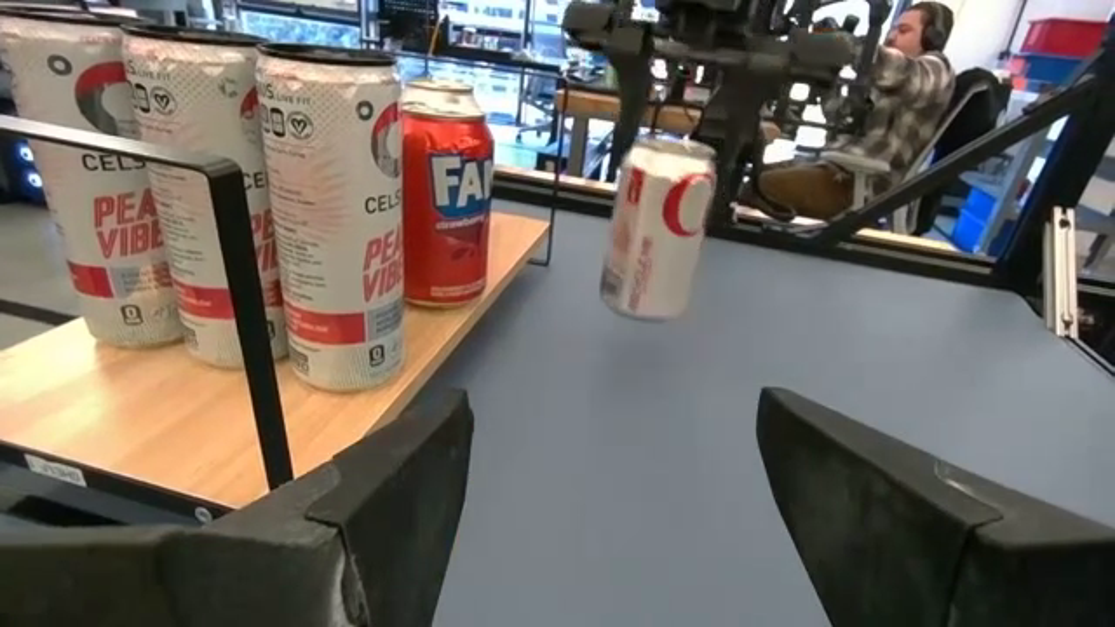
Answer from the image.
From one end to the other, the canned beverage at (668,173) is roughly 121 mm.
The width across the canned beverage at (668,173) works out to 61 mm.
The red can at (446,138) is at a depth of 319 mm.
Looking at the plaid shirt at (892,119) and the canned beverage at (668,173), the one further back is the plaid shirt.
